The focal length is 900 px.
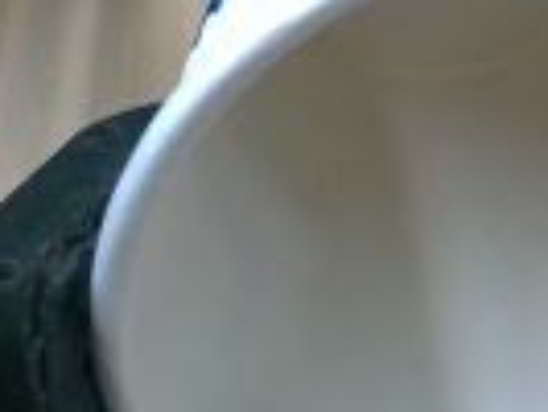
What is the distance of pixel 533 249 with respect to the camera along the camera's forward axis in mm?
96

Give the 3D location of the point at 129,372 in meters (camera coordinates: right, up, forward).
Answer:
(-0.010, -0.012, 0.071)

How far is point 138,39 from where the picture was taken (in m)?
0.303

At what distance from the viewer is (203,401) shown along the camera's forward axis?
8.1cm

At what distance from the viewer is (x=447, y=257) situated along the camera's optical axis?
9.8cm

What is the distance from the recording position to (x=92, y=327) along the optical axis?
7.0 cm

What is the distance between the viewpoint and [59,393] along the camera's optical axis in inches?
2.74

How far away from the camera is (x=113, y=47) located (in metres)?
0.303

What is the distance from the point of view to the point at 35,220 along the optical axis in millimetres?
74

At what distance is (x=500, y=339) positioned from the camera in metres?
0.095
